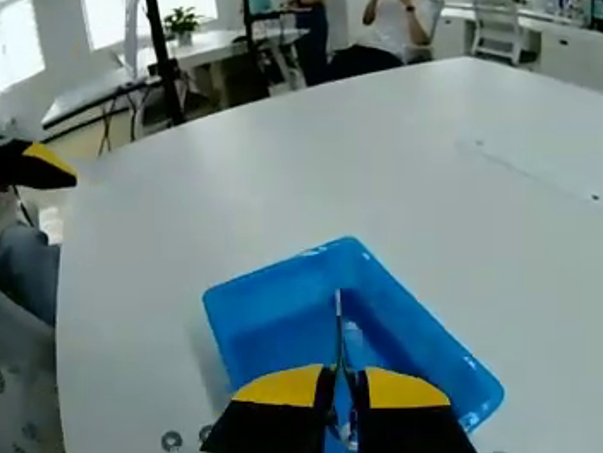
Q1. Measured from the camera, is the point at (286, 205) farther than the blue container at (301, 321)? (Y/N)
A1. Y

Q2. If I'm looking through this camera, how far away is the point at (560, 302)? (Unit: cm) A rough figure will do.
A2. 24 centimetres

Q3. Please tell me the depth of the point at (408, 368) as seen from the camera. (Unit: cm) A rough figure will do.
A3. 23 centimetres

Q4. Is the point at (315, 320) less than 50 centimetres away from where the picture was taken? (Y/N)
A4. Y

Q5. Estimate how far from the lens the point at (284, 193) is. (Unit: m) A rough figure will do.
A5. 0.45 metres

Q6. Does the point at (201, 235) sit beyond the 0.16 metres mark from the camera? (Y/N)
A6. Y

